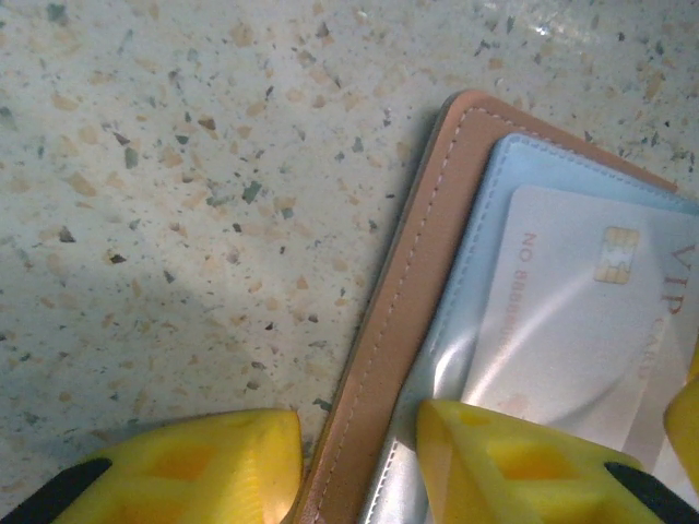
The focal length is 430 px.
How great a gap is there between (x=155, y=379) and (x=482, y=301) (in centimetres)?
6.4

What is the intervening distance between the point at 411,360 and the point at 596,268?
0.043 meters

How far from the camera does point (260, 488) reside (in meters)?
0.065

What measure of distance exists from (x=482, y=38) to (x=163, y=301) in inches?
3.01

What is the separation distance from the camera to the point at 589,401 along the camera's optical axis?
9.3 centimetres

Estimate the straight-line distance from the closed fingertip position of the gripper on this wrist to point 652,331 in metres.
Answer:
0.068

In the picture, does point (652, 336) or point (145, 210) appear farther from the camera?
point (652, 336)

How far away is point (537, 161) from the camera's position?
8.2 cm

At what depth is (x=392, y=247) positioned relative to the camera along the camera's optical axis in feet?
0.269

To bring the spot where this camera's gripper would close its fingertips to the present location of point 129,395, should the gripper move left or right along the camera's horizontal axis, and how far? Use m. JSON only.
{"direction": "left", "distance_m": 0.042}

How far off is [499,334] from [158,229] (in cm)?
6.8

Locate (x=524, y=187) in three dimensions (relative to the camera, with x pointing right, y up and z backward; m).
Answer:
(0.034, 0.014, -0.082)

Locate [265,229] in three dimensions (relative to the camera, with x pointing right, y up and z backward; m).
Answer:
(-0.015, 0.006, -0.078)

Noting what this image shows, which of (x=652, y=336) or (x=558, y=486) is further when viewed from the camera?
(x=652, y=336)

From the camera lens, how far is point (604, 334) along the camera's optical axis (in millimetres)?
91

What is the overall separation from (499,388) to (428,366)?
0.017m

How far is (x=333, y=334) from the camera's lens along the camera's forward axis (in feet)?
0.279

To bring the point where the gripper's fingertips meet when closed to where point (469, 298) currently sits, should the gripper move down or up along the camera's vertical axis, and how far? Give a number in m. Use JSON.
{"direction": "up", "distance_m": 0.027}

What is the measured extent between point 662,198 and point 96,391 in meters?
0.117

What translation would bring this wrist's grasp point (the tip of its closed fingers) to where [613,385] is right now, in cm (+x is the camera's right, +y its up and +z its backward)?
(5.7, 0.7, 0.0)

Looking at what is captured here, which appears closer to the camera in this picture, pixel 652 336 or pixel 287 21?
pixel 287 21

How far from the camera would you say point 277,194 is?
7.7 cm

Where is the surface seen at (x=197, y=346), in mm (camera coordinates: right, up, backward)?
(-28, -16, -79)

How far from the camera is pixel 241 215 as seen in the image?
7.6 centimetres

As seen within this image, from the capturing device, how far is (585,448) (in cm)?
6.6
